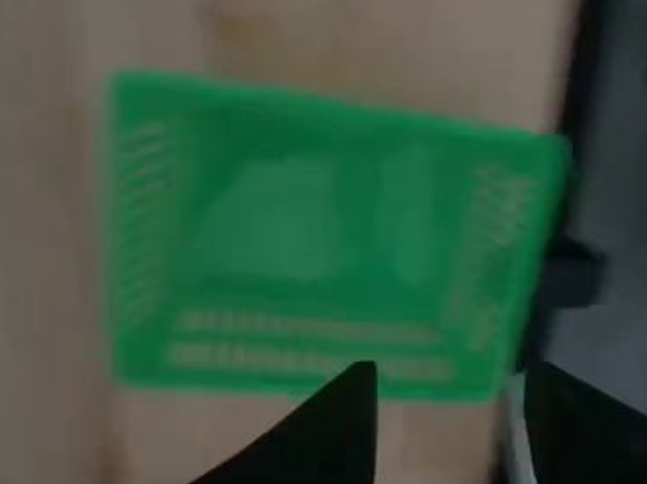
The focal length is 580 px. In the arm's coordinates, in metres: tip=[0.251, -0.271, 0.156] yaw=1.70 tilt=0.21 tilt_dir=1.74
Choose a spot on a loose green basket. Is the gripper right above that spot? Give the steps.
Loose green basket: at (332, 231)
Where the gripper would land: (354, 214)
Error right in the image: about -0.010 m
Error up in the image: about -0.008 m
Image right, in the arm's axes = (cos(yaw), sin(yaw)) = (cos(1.70), sin(1.70)) = (-0.129, 0.992)
Image up, in the arm's axes = (-sin(yaw), cos(yaw)) = (-0.992, -0.129)
Move = error right * image right + error up * image up = -0.010 * (-0.129, 0.992) + (-0.008) * (-0.992, -0.129) = (0.009, -0.009) m
Target = tip + move = (0.251, -0.271) + (0.009, -0.009) = (0.260, -0.280) m
Distance to move = sqrt(0.009^2 + (-0.009)^2) = 0.013 m
Lined up (within 0.02 m)? 0.013 < 0.02, so yes
